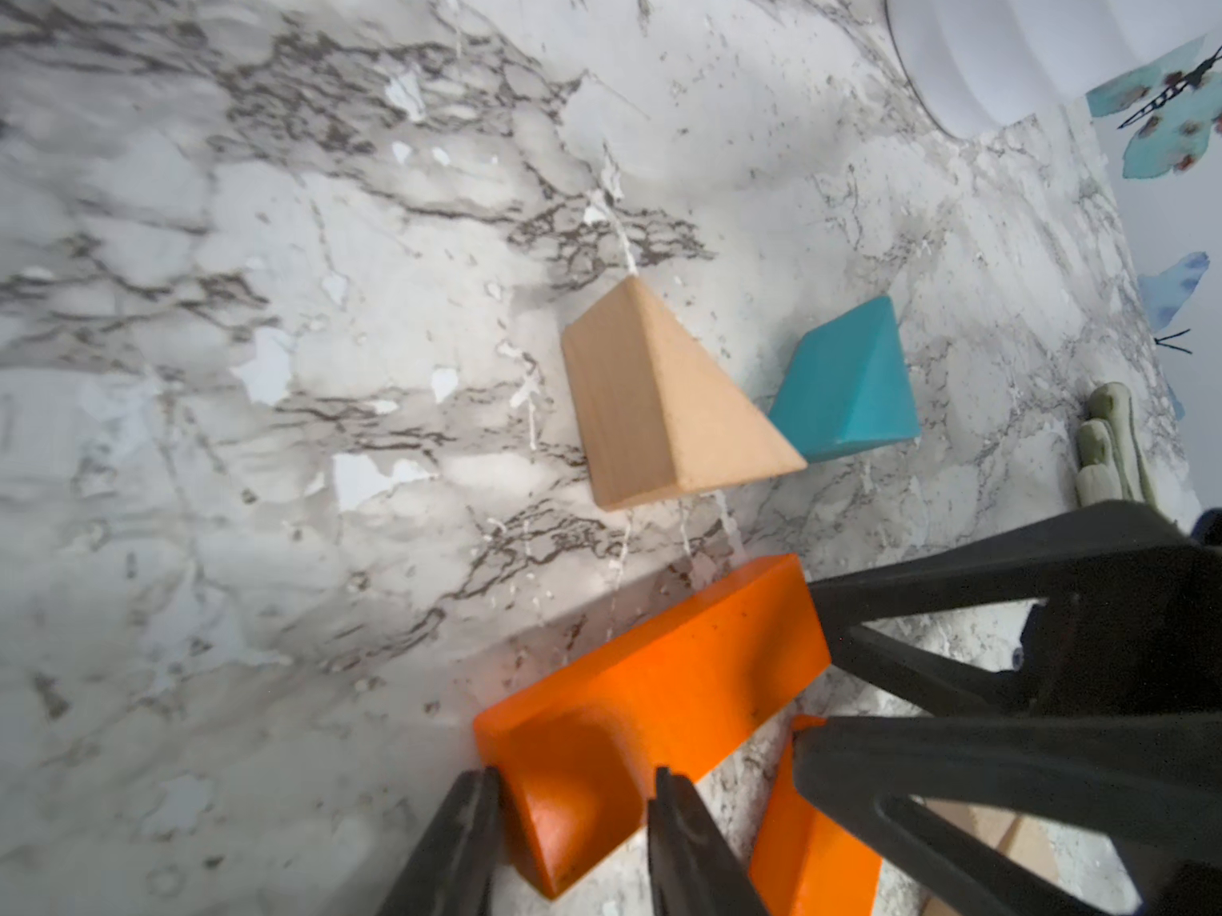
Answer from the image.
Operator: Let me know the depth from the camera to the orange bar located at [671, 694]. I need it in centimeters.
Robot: 10.4cm
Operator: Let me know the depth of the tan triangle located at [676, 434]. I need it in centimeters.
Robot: 10.2cm
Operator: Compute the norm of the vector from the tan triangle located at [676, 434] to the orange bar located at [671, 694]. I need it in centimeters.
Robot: 4.7cm
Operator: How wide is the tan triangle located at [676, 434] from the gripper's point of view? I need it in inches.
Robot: 1.9in
